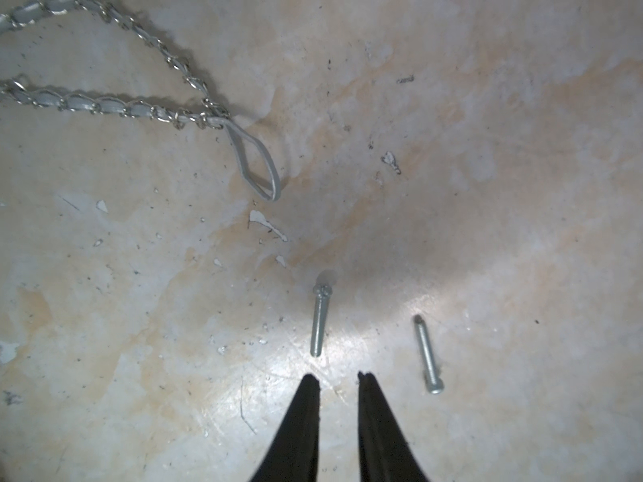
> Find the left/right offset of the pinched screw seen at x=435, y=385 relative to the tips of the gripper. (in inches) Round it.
Right: 2 in
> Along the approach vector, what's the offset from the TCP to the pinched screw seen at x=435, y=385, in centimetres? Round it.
About 3 cm
